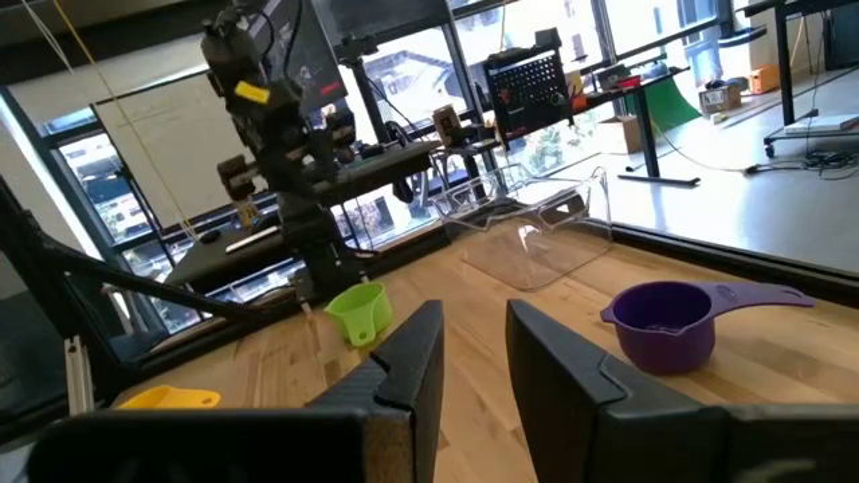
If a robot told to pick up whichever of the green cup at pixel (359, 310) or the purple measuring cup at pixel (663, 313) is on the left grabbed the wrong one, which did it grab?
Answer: the purple measuring cup
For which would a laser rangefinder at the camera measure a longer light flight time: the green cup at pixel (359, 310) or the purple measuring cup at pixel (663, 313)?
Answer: the green cup
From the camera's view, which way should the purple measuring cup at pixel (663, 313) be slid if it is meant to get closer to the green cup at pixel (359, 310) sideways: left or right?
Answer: left
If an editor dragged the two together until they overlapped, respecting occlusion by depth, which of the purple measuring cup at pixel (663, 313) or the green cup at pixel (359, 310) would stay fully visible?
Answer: the purple measuring cup
